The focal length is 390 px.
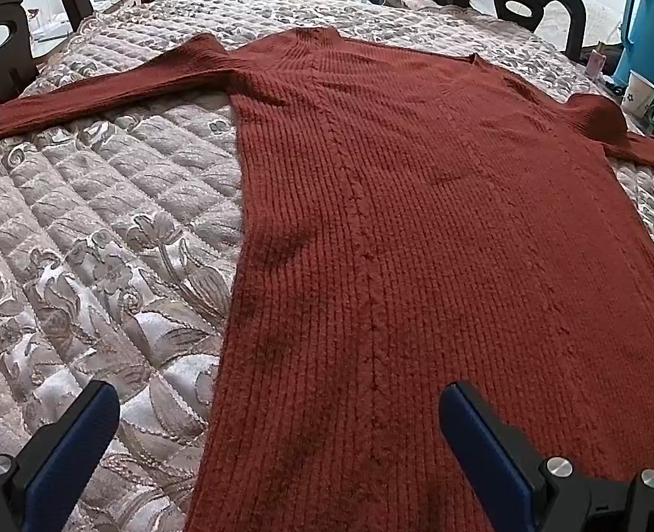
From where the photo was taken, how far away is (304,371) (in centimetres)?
13.6

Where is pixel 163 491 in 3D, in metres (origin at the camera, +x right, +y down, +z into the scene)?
(-0.053, 0.077, 0.107)

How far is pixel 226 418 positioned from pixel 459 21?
782 millimetres

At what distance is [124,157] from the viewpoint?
216mm

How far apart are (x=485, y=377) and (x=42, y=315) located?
19.4 cm

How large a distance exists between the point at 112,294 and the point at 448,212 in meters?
0.18

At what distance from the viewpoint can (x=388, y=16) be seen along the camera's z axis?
53.5 centimetres

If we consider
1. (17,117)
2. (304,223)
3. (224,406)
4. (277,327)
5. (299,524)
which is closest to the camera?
(299,524)

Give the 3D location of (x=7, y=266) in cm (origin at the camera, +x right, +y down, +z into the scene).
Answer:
(-16.7, 0.0, 15.3)

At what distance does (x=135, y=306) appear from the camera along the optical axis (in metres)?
0.15

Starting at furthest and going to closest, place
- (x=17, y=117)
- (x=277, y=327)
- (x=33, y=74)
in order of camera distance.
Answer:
1. (x=33, y=74)
2. (x=17, y=117)
3. (x=277, y=327)

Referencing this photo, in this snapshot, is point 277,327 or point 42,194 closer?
point 277,327

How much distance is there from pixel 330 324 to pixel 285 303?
0.78 inches

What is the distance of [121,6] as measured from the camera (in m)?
1.86

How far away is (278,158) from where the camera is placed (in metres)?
0.22

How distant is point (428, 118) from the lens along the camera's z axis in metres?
0.28

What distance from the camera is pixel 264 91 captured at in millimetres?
263

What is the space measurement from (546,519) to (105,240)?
20.5cm

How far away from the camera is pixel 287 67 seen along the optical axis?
0.31 metres

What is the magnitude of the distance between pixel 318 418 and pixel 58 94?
34.7cm

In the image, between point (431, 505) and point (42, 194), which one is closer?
point (431, 505)

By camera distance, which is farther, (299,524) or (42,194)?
(42,194)

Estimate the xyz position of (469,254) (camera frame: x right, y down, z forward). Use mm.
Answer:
(73, -6, 187)
